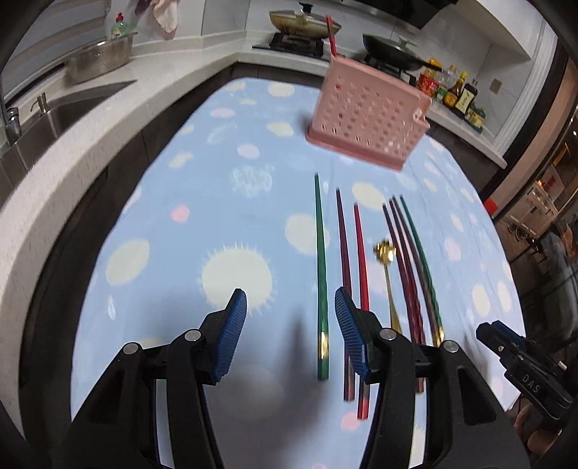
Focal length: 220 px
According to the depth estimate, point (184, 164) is 24.5 cm from the camera.
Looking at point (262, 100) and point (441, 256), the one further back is point (262, 100).
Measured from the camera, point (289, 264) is 20.4 cm away.
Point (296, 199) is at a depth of 25.1 cm.
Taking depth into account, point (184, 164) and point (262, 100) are 25.7 cm apart.
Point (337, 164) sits 31.5 cm from the camera.
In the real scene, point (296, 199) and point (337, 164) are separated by 11.1 cm, point to point.
